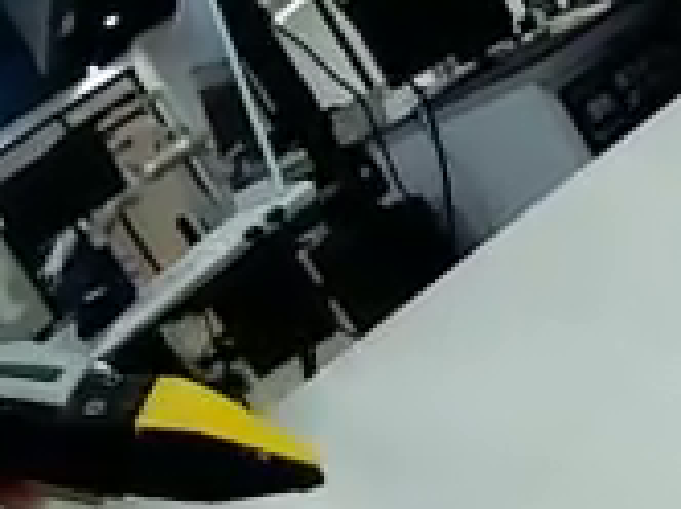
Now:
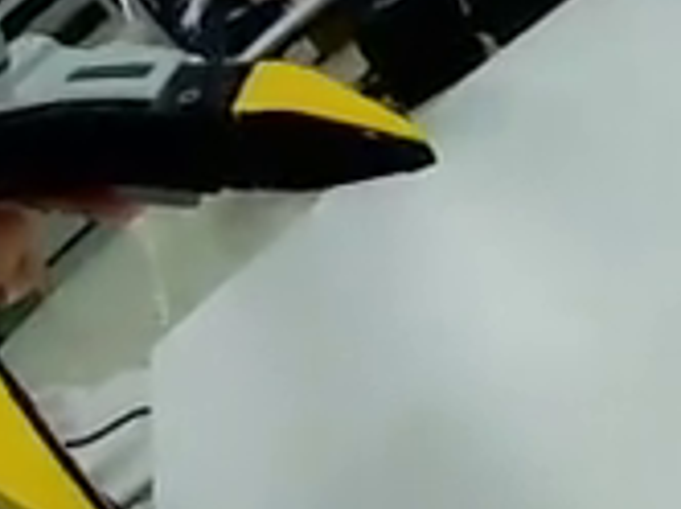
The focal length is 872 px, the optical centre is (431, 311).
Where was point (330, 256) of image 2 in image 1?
out of view
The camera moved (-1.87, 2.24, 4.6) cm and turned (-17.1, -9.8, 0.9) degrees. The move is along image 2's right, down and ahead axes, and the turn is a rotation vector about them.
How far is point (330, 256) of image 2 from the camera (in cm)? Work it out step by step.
Same point in image 1: out of view, so can't triangulate
Depth by eye: about 47.3 cm
